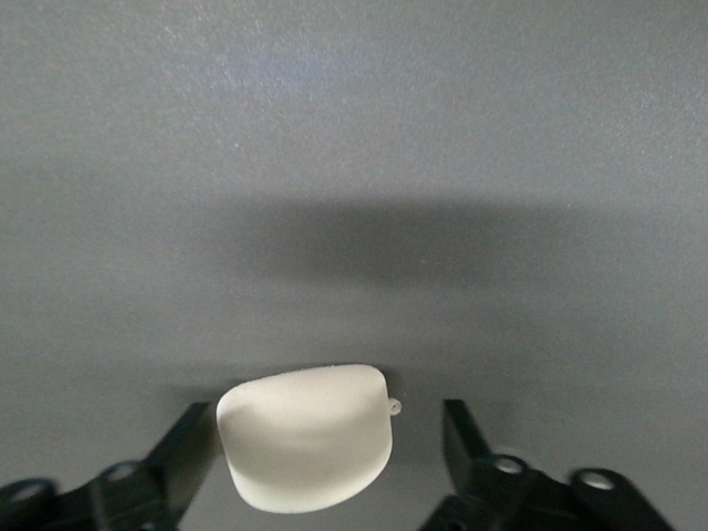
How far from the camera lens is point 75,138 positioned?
13.7 cm

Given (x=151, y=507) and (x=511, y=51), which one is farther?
(x=511, y=51)

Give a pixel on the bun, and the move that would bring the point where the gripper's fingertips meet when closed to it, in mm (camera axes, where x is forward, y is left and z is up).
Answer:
(306, 439), offset (-21, 7, 5)

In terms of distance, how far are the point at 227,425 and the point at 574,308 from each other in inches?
5.18

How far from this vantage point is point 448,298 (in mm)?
155

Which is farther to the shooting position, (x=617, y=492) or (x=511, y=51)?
(x=511, y=51)

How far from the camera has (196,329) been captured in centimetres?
15.5

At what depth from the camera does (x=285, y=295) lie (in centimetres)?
15.3

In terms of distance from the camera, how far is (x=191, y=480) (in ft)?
0.434

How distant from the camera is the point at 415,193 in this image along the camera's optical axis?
0.145 metres

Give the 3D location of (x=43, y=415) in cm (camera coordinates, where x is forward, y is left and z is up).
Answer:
(16.3, 12.0, -5.6)

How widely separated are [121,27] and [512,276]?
0.151m

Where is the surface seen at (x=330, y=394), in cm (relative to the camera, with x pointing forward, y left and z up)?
(14.8, 0.9, -4.3)

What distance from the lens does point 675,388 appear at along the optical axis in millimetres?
169

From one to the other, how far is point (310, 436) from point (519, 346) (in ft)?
0.274

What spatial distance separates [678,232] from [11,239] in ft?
0.763

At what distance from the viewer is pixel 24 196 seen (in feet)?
0.463

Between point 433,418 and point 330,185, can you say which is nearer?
point 330,185
